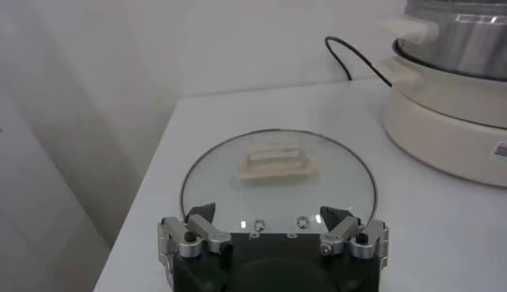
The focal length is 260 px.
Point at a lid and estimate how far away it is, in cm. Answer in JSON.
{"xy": [272, 174], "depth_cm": 36.0}
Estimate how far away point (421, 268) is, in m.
0.27
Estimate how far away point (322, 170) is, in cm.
40.0
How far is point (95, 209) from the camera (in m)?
0.86
